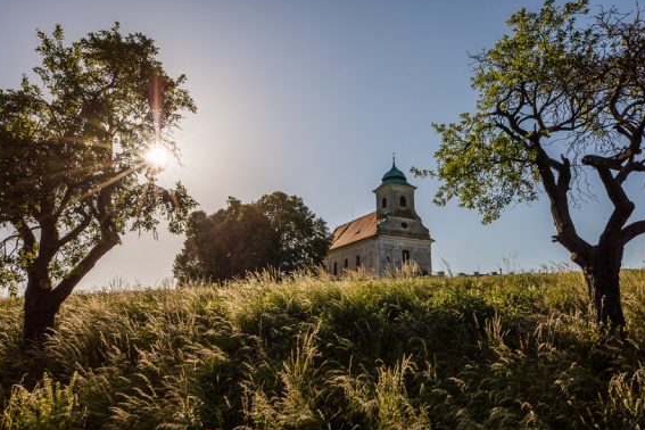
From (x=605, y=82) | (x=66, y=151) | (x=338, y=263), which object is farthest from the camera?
(x=338, y=263)

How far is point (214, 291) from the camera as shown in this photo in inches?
435

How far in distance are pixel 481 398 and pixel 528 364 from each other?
1.05 metres

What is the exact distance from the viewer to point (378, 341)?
7.47 meters

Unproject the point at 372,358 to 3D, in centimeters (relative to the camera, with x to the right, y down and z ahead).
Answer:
(83, 239, 712)

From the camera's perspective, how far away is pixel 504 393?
18.8ft

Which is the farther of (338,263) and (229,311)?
(338,263)

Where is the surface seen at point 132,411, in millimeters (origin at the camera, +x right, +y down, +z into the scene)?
(-2800, 2900, 6489)

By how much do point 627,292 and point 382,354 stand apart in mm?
5143

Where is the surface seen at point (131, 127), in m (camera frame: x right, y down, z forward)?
(-4.81, -2.20, 11.00)

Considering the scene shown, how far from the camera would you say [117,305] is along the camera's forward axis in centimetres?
1073

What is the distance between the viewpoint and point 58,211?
10070mm

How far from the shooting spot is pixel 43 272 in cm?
1035

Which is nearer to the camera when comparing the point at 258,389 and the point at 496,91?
the point at 258,389

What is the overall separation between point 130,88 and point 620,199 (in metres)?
11.4

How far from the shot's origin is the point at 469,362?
6.70 meters

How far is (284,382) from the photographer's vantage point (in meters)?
6.30

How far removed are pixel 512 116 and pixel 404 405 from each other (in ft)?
22.0

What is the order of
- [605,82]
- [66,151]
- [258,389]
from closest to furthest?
[258,389], [605,82], [66,151]

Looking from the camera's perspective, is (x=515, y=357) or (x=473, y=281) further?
(x=473, y=281)

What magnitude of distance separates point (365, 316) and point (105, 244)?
6824mm

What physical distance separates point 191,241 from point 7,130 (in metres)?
28.7

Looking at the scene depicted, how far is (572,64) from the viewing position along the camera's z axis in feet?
26.7
